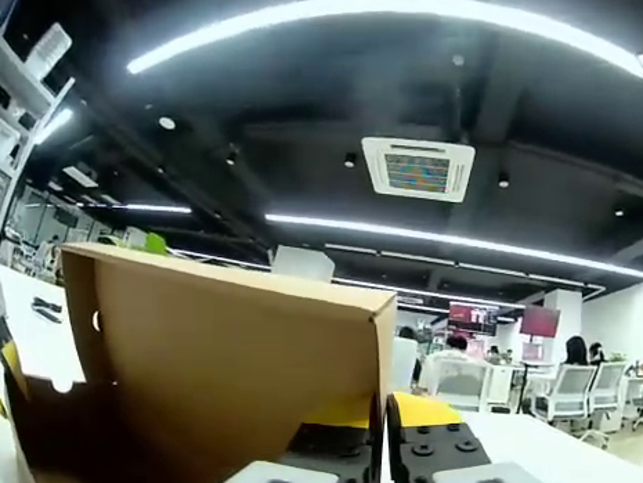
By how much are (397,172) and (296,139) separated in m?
1.056

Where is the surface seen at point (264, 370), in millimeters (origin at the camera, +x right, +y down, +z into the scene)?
(-27, 55, 118)

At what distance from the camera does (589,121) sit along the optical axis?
1.403m

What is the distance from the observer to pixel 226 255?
19.910 feet

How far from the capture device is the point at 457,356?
2.025m

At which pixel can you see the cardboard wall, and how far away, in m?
(226, 354), 0.126 m

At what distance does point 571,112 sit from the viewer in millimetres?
1446

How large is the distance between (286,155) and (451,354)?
2.569 metres

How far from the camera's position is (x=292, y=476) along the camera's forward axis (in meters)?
0.054

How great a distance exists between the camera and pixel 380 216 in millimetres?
3855

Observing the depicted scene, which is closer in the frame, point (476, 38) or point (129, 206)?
point (476, 38)

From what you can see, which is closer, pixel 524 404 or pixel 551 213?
pixel 524 404

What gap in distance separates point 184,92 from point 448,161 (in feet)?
8.562

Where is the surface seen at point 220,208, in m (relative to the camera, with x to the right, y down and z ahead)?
(-1.712, -0.568, 4.690)

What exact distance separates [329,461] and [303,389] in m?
0.050

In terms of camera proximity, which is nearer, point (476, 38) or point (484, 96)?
point (476, 38)

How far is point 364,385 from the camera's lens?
99 mm

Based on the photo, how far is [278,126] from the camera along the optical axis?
105.68 inches
